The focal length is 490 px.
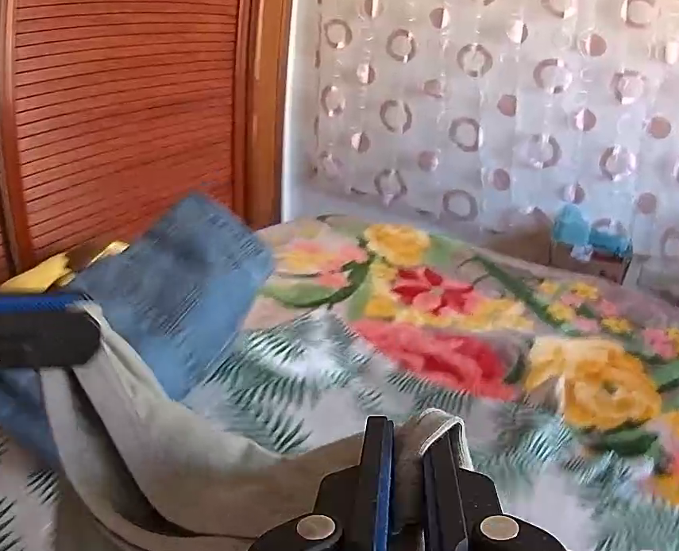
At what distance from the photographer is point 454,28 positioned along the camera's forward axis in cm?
186.1

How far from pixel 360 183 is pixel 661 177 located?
1322 mm

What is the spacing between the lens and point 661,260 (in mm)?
1731

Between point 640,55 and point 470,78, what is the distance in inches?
27.39

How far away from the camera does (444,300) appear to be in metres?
1.145

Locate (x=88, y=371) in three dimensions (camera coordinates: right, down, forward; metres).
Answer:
(-0.096, 0.034, 0.173)

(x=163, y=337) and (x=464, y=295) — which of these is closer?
(x=163, y=337)

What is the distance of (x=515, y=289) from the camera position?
4.037 ft

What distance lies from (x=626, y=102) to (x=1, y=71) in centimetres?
194.5

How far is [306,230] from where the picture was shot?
143.9 centimetres

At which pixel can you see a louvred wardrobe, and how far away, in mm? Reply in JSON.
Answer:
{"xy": [52, 29], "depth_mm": 736}

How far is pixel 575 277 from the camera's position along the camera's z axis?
1.340m

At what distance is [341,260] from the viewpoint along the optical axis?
1.287 m

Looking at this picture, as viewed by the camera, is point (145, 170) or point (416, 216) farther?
point (416, 216)

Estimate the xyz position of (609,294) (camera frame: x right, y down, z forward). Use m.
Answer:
(0.742, 0.045, 1.263)

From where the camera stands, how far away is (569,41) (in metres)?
1.662

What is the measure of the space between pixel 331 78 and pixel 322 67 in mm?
68

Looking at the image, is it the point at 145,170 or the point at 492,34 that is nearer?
the point at 145,170
